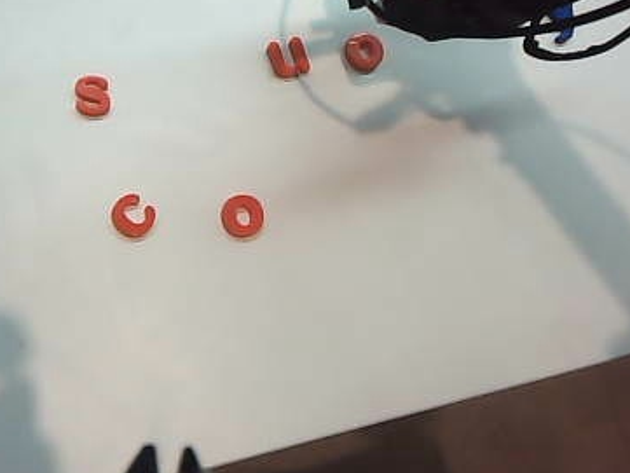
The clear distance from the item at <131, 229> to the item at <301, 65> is 11.6 cm.
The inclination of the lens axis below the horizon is 69°.
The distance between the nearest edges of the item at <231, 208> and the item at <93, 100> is 8.6 cm.
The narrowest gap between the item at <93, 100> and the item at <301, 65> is 10.0 cm.
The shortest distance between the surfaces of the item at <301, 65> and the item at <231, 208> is 8.0 cm.
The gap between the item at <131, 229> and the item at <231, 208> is 4.0 cm.
